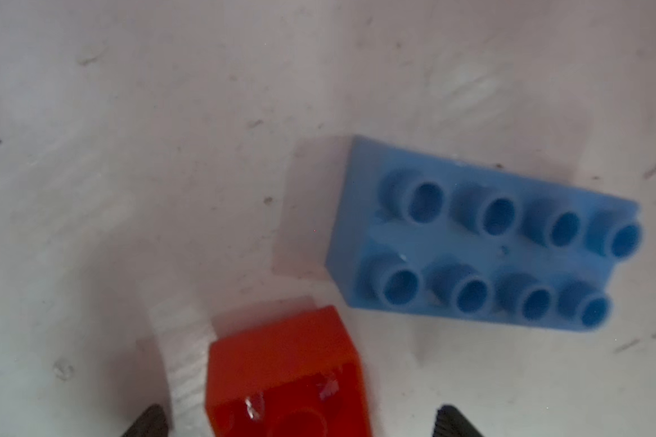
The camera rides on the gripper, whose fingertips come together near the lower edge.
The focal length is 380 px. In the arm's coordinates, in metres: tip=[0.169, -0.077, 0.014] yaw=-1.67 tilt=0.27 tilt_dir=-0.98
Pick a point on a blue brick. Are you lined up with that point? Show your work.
Blue brick: pixel (461, 240)
Where the gripper would land: (297, 433)
Error right in the picture ≈ 0.033 m
Error up in the picture ≈ 0.049 m
Picture right, in the arm's axes = (cos(yaw), sin(yaw)) = (cos(-1.67), sin(-1.67)) = (-0.099, -0.995)
Picture up, in the arm's axes = (-sin(yaw), cos(yaw)) = (0.995, -0.099)
Move = error right · picture right + error up · picture up = 0.033 · (-0.099, -0.995) + 0.049 · (0.995, -0.099) = (0.045, -0.038) m
Goal = tip + move = (0.169, -0.077) + (0.045, -0.038) = (0.214, -0.115) m
Distance to move = √(0.045² + (-0.038)²) = 0.059 m
Lined up (within 0.02 m)? 0.059 ≥ 0.02, so no
